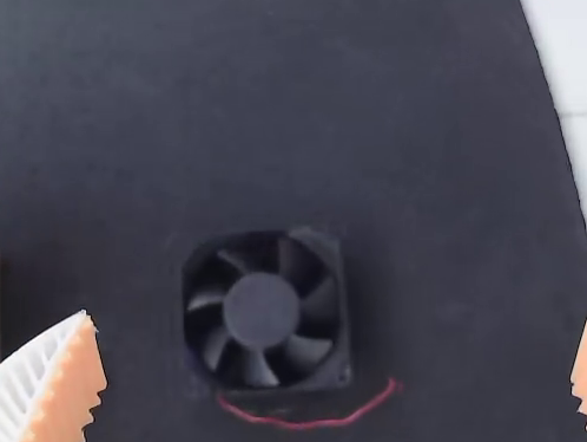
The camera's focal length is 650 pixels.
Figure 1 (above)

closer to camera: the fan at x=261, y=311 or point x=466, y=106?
Closer: the fan at x=261, y=311

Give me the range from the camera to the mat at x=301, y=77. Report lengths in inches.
Roughly 17.4 inches from the viewpoint.

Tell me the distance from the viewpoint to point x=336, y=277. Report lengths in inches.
Maybe 14.4 inches.

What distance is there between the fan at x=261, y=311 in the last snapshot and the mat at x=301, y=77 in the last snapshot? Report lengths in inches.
6.8 inches or so.

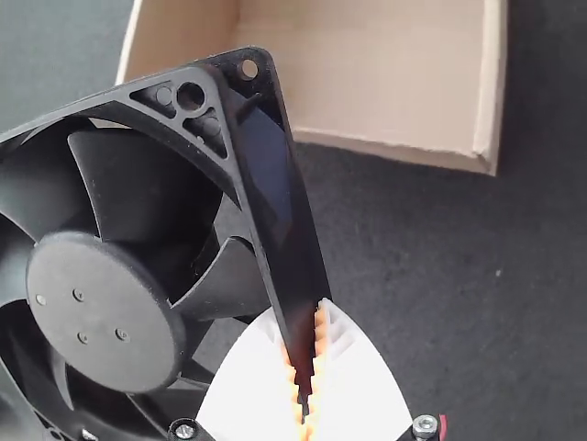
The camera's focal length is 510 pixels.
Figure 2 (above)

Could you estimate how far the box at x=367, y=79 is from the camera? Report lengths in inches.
It's about 10.4 inches away.

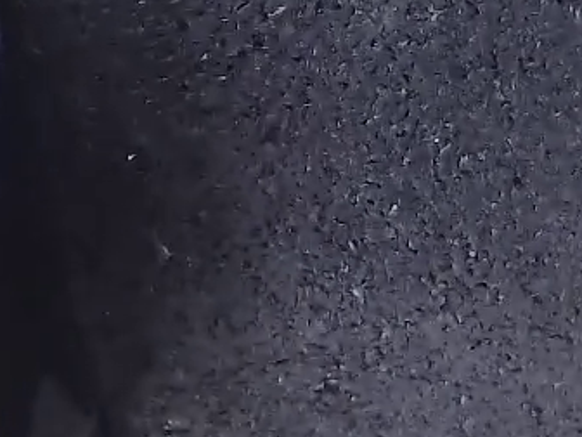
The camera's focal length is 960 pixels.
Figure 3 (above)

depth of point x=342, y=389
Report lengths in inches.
Depth: 4.9 inches.

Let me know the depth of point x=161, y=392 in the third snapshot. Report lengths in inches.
Somewhere near 5.0 inches.

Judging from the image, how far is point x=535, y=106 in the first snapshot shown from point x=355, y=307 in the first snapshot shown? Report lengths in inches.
7.7 inches or so.

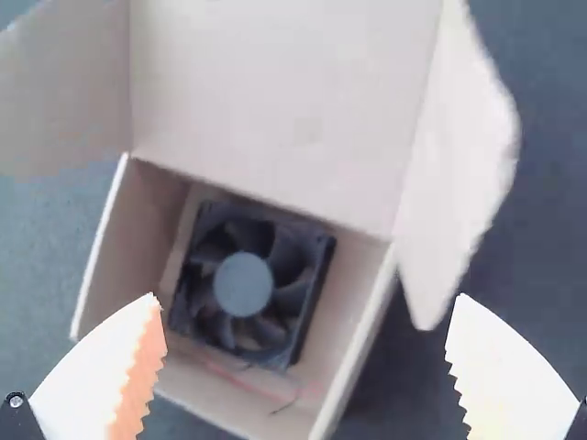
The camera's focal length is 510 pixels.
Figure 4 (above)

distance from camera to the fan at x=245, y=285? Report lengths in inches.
Estimated at 13.4 inches.

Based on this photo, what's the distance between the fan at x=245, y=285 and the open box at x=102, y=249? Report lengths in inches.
Estimated: 4.0 inches.

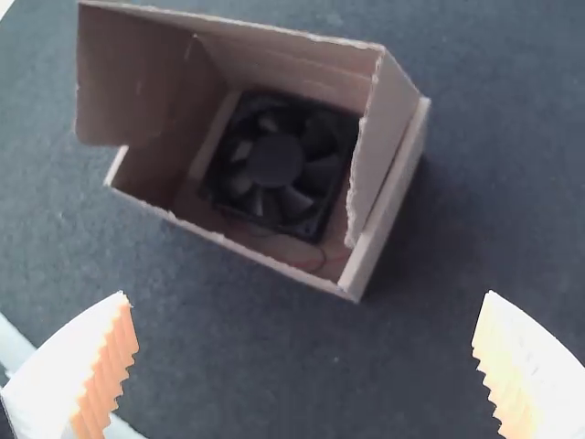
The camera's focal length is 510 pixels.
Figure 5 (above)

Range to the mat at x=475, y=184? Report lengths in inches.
The camera is 13.9 inches from the mat at x=475, y=184.

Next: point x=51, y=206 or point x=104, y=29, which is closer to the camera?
Point x=104, y=29 is closer to the camera.

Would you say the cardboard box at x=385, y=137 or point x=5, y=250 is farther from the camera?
Probably point x=5, y=250.

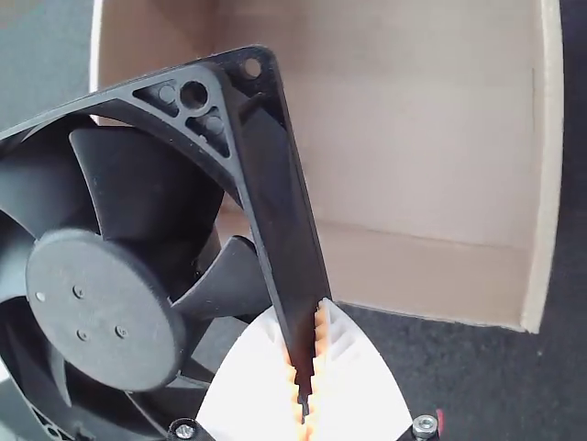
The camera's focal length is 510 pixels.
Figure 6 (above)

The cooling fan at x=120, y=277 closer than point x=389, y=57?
Yes

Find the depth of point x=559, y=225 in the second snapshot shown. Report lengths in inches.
It's 8.9 inches away.

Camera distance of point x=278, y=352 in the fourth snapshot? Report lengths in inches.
I'd say 13.3 inches.

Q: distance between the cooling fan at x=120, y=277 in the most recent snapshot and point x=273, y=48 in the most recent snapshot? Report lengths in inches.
Around 6.2 inches, point to point.

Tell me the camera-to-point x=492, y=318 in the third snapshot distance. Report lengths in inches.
Depth: 4.7 inches.

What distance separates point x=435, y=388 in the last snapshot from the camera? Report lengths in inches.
Its depth is about 9.7 inches.

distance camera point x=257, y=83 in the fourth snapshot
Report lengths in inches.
I'd estimate 9.1 inches.

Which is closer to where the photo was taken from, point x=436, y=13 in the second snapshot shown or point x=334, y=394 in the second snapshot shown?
That's point x=334, y=394 in the second snapshot shown.

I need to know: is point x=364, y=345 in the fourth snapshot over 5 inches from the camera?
Yes

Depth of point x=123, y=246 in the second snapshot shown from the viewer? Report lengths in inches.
The depth is 5.1 inches.

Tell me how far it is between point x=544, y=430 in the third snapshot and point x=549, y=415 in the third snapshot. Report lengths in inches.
About 0.1 inches apart.

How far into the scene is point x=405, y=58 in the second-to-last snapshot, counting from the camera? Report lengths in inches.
About 15.2 inches.

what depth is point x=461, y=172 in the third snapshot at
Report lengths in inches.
Somewhere near 4.4 inches.

